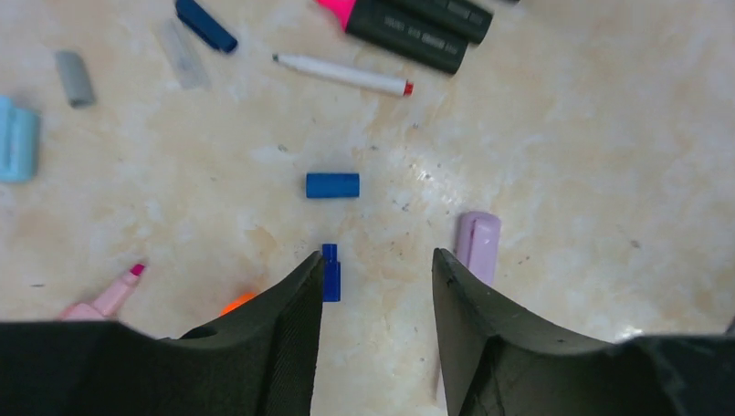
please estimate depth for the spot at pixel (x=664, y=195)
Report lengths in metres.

0.26 metres

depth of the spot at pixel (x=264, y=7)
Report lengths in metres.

0.25 metres

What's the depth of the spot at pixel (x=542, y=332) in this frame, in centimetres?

7 centimetres

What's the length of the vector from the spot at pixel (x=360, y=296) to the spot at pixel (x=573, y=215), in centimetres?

15 centimetres

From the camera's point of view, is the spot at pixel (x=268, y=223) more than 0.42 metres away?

nope

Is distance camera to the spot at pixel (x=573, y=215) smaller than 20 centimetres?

nope

